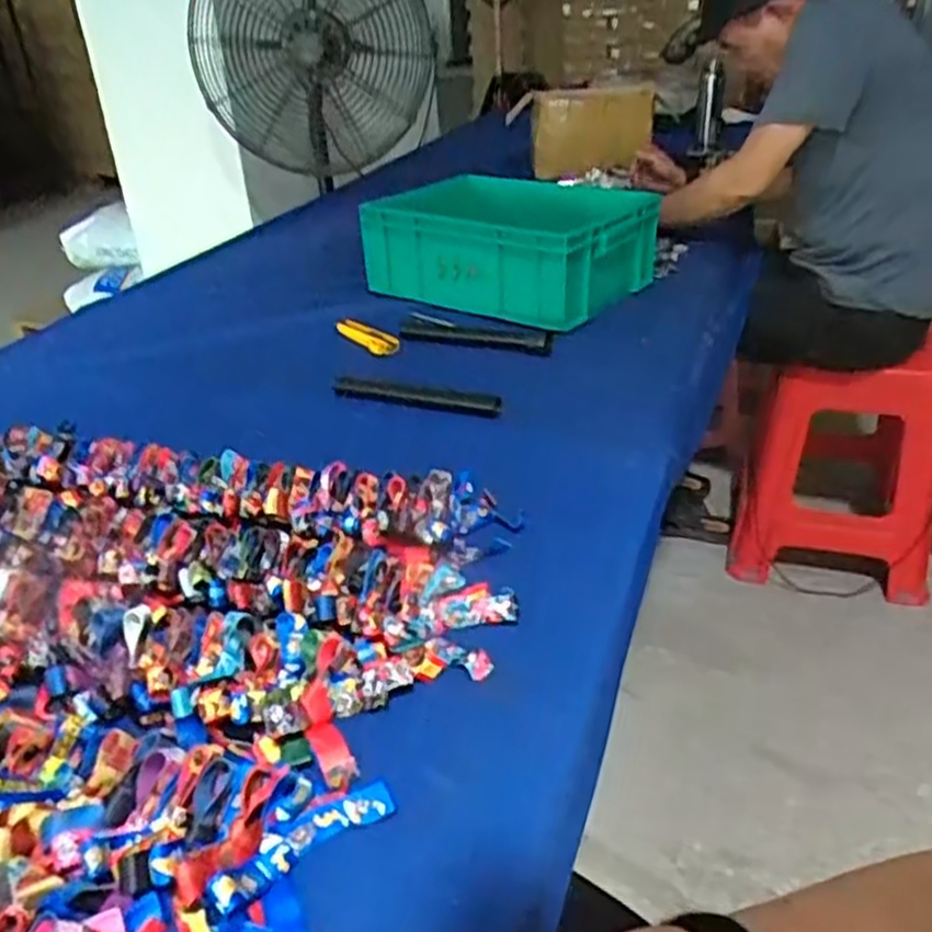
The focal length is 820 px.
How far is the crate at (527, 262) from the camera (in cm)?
128.9
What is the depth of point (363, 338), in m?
1.183
